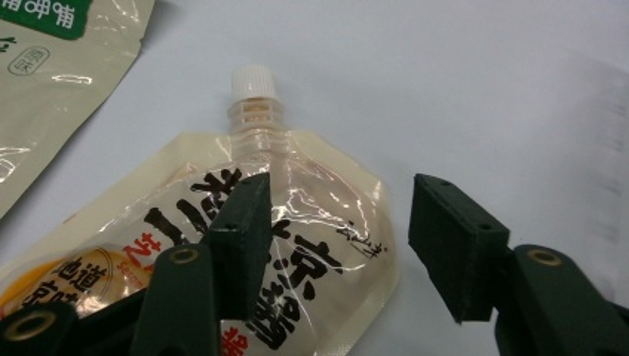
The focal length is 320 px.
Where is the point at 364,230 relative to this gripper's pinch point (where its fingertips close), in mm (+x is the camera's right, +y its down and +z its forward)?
(9, 10, 0)

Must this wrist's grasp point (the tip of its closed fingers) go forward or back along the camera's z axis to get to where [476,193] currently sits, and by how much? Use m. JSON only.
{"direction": "forward", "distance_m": 0.019}

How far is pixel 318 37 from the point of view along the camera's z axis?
16.1 centimetres

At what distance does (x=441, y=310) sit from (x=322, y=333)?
42mm

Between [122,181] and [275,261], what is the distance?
0.212 feet

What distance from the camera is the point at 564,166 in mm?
143

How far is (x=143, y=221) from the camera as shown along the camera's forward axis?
0.105 meters

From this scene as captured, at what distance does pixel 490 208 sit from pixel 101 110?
0.530 feet

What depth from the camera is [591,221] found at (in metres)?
0.132

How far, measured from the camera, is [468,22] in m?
0.180

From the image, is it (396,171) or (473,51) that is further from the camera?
(473,51)

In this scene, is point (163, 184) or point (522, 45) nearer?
point (163, 184)

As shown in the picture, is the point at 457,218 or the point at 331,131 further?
the point at 331,131

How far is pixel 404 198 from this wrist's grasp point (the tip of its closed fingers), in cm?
3.0

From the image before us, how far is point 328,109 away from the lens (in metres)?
0.142

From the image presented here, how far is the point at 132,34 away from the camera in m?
0.144

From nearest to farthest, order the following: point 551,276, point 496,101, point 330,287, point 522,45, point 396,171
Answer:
point 551,276
point 330,287
point 396,171
point 496,101
point 522,45

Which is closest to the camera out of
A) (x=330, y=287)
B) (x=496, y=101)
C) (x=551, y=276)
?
(x=551, y=276)

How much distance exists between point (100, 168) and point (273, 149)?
0.064m

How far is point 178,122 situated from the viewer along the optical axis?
0.130 m

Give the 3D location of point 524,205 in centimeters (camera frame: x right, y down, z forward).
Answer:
(8.7, 1.1, 13.2)

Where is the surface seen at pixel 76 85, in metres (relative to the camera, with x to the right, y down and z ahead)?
(-0.097, -0.038, 0.131)

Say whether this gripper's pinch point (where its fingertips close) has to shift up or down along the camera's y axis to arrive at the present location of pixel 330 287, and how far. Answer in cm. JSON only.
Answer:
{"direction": "down", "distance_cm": 2.7}

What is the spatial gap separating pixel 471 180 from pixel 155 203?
0.122 m

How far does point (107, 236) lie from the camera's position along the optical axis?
0.104 meters

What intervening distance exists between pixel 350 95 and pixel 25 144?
0.417ft

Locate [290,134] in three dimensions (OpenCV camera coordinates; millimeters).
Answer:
(-9, -18, 131)
